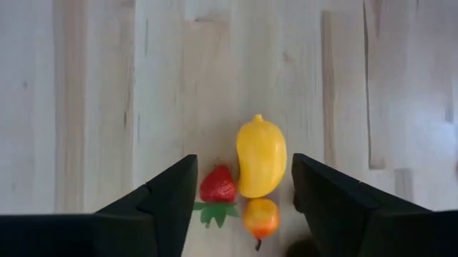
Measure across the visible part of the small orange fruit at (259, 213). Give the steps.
Actual span ~ 3.1 cm
Opposite edges: (253, 199), (269, 234)
Apparent span = sqrt((269 - 253)**2 + (234 - 199)**2) = 38 px
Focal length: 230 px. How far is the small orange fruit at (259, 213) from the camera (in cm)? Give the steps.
Distance = focal length * actual span / apparent span = 230 * 3.1 / 38 = 18.8 cm
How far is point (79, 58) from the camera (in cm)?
21.2
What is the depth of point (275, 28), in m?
0.221
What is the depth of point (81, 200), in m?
0.206
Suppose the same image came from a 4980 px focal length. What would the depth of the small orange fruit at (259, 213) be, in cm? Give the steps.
Distance = focal length * actual span / apparent span = 4980 * 3.1 / 38 = 406.3 cm
